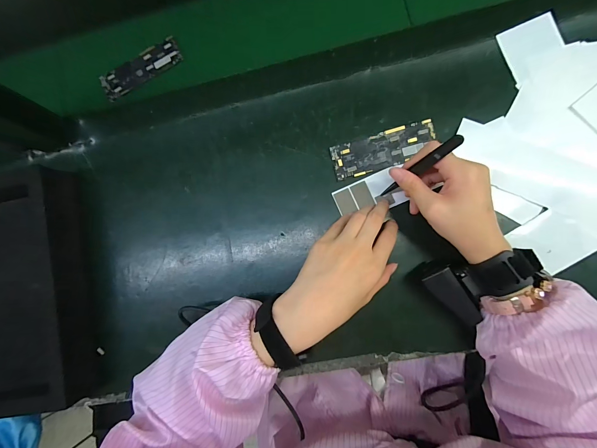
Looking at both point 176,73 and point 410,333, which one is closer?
point 410,333

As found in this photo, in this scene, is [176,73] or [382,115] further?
[176,73]

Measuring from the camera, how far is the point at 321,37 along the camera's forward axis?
391 millimetres

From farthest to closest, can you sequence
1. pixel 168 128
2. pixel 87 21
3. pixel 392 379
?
1. pixel 87 21
2. pixel 392 379
3. pixel 168 128

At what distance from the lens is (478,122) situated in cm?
33.2

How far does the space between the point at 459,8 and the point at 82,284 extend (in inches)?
22.98

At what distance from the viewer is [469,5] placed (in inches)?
13.39

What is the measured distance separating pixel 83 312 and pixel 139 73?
32.9 centimetres

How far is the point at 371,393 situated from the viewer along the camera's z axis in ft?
1.286

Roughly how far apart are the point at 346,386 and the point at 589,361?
10.82 inches

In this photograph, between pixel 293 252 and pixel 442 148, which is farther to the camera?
pixel 293 252

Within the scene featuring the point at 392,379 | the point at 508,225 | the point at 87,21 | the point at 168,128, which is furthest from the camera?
the point at 87,21

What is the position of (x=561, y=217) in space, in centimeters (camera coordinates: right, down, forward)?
(29.4, -0.7, 31.4)

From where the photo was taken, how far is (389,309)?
32.8 cm

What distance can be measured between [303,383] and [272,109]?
1.372ft

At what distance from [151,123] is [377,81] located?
30.5cm

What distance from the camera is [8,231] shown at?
15.94 inches

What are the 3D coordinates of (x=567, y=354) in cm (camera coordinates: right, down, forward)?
(24.0, 11.7, 25.0)

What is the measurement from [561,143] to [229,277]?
418 millimetres

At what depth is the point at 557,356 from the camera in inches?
9.95

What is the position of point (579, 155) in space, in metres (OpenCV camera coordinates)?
(0.313, -0.076, 0.314)

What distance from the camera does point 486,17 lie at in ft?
1.098

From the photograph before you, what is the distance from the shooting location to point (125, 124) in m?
0.379
